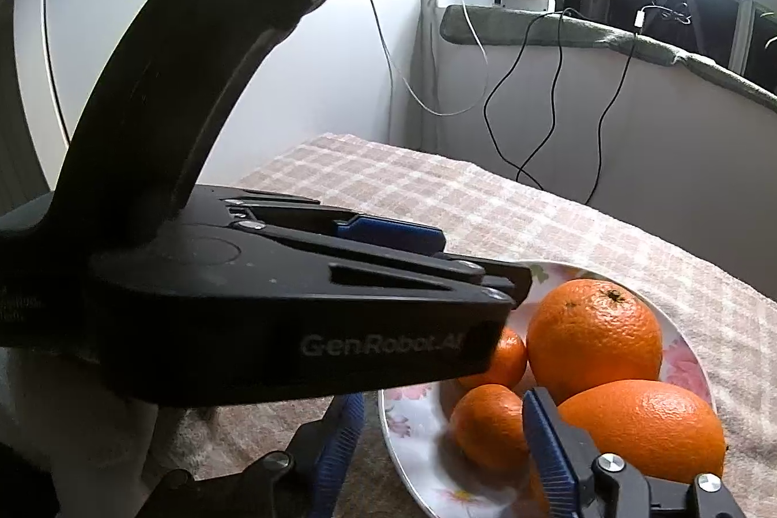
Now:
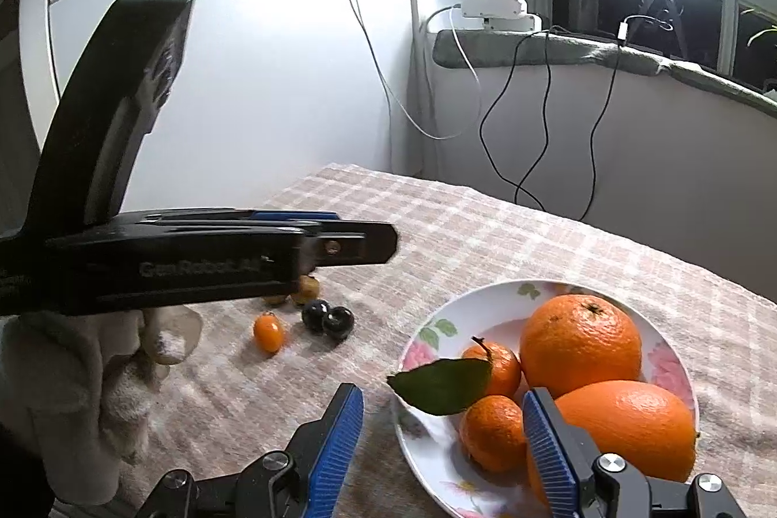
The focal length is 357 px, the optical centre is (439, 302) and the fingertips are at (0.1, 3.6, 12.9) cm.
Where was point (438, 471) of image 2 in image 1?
[430, 476]
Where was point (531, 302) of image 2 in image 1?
[540, 285]
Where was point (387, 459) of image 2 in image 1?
[370, 457]
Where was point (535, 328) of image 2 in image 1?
[549, 314]
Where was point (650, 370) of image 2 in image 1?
[666, 368]
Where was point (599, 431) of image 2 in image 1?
[616, 435]
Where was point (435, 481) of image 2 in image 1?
[425, 489]
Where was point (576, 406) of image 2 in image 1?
[594, 406]
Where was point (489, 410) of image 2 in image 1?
[484, 398]
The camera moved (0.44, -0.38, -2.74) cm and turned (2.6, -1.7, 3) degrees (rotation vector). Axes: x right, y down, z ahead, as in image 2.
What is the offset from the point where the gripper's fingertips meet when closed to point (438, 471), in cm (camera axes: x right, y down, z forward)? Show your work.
Same point in image 1: (430, 476)
Lens distortion: small
Without the rotation = (430, 476) rotated by (-2.6, 1.7, -3) degrees = (450, 496)
Parallax in y = 496 − 471 = 25 px
Pixels from centre = 496 − 302 = 194 px
Depth = (focal length × move down − pixels from centre × move ahead) / parallax = (357 × (-0.38) − 194 × (-2.74)) / 25 = (-135.66 − (-531.56)) / 25 = 395.9 / 25 = 15.8 cm
Right of the camera ≈ 0.0 cm
Down from the camera ≈ 8.2 cm
From the fingertips = (right, down, depth) − fingertips = (0.0, 8.2, 15.8) − (0.1, 3.6, 12.9) = (-0.1, 4.6, 2.9) cm
Between the fingers? no
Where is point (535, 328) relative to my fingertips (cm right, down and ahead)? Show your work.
Same point in image 1: (549, 314)
Lens distortion: small
Without the rotation = (549, 314) rotated by (-2.6, 1.7, -3) degrees = (562, 324)
Parallax in x = 562 − 535 = 27 px
Pixels from centre = 562 − 439 = 123 px
Depth = (focal length × move right − pixels from centre × move ahead) / parallax = (357 × 0.44 − 123 × (-2.74)) / 27 = (157.08 − (-337.02)) / 27 = 494.1 / 27 = 18.3 cm
Right of the camera ≈ 5.1 cm
Down from the camera ≈ 1.3 cm
From the fingertips = (right, down, depth) − fingertips = (5.1, 1.3, 18.3) − (0.1, 3.6, 12.9) = (5.0, -2.3, 5.4) cm
Between the fingers? no
